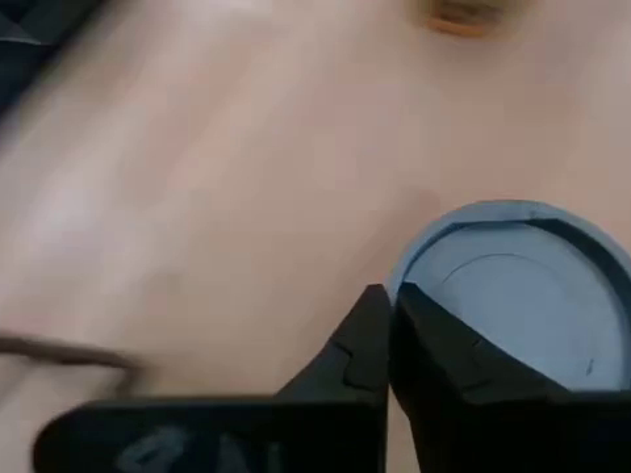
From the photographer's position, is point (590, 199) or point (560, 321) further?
point (590, 199)

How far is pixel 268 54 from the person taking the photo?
0.204 meters

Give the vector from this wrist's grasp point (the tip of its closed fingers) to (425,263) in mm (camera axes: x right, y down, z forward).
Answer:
(8, -11, 3)

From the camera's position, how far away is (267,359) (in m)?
0.163

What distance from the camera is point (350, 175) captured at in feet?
0.582

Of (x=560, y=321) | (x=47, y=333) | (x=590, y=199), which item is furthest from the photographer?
(x=47, y=333)

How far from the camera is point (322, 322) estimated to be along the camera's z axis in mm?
163

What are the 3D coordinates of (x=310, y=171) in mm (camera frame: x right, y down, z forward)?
(-2, -28, 182)

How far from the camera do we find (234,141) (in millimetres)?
194

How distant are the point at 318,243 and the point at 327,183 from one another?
0.026 m

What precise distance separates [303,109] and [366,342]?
142 mm

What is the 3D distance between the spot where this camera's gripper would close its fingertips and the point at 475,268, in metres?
0.023

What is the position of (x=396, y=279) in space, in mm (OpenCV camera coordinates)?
(20, 11, 104)

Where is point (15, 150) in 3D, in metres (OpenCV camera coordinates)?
(-0.145, -0.042, 0.219)

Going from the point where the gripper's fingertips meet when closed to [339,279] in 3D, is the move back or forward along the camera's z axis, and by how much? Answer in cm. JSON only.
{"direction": "forward", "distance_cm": 5.8}

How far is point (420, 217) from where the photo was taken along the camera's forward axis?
0.545 feet

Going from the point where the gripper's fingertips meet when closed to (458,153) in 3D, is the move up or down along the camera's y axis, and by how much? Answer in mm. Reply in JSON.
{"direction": "up", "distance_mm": 52}

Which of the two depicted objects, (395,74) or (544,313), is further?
(395,74)

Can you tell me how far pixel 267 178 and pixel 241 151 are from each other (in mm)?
19

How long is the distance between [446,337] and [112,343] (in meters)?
0.150

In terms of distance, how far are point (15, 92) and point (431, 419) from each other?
0.256 metres

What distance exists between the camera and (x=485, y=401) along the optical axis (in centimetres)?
5.2

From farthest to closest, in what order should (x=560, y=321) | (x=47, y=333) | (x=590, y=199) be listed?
(x=47, y=333) > (x=590, y=199) > (x=560, y=321)

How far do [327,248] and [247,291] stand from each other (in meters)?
0.036

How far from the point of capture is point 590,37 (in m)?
0.173

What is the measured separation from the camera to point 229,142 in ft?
0.638

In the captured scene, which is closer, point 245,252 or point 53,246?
point 245,252
